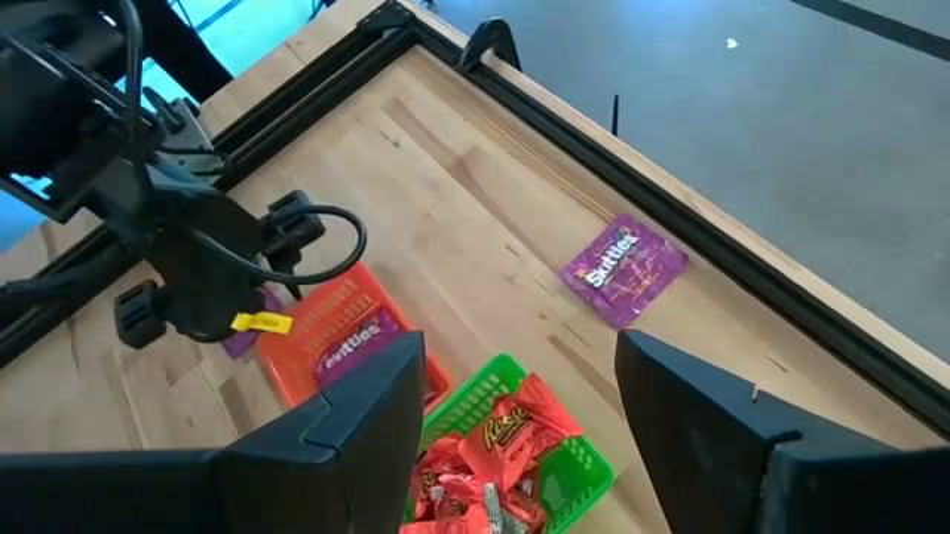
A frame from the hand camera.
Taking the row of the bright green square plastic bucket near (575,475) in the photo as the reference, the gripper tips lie above it.
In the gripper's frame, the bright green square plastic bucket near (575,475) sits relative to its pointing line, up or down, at 8 in down.
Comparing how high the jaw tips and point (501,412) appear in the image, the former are higher.
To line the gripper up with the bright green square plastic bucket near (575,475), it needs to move 2 in to the right.
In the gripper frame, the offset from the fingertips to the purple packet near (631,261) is 4 in to the right, 3 in down and 11 in forward.
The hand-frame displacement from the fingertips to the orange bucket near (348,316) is 5 in to the left, 6 in down and 12 in forward.
